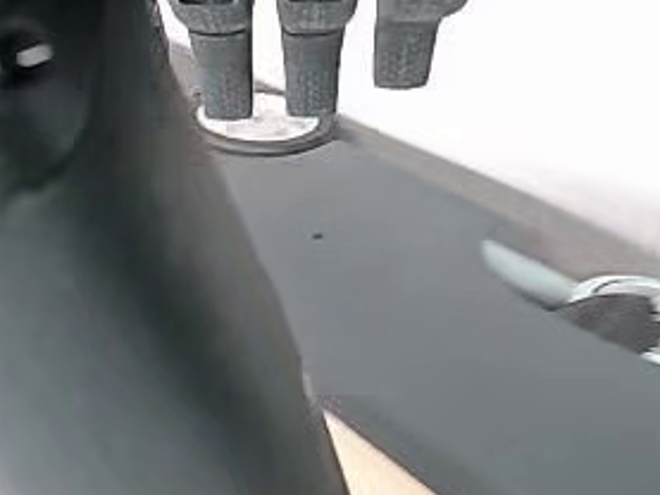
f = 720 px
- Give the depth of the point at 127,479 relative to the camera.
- About 3 in.
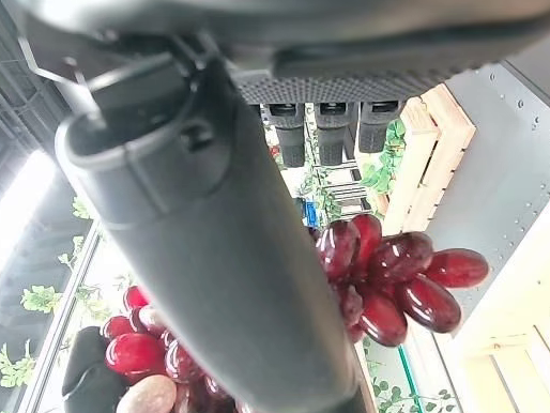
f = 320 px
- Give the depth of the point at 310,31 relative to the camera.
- About 2 in.
